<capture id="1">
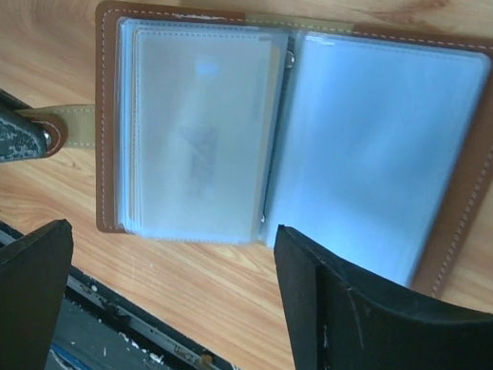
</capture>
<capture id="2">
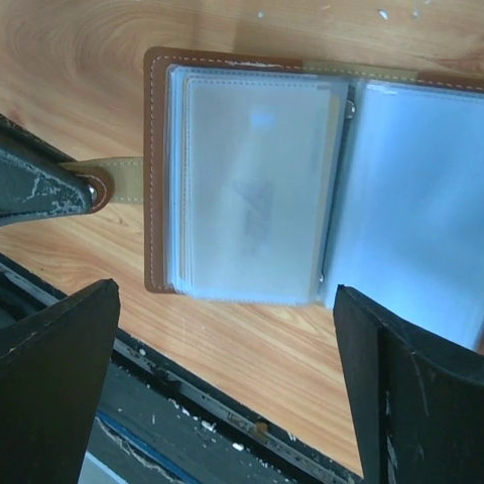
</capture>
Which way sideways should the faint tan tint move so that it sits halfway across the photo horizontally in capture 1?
Right.
